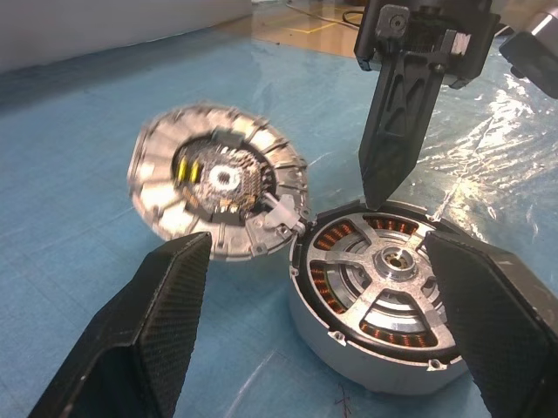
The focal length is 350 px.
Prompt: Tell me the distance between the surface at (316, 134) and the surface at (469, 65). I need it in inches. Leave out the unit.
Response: 7.4

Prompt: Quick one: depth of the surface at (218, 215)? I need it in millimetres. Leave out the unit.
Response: 161

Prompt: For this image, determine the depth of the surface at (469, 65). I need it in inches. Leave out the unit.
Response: 5.9

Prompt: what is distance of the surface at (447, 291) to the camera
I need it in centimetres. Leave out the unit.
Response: 9.1

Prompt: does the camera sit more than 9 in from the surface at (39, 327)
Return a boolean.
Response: False

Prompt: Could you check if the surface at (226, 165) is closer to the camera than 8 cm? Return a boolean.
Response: False

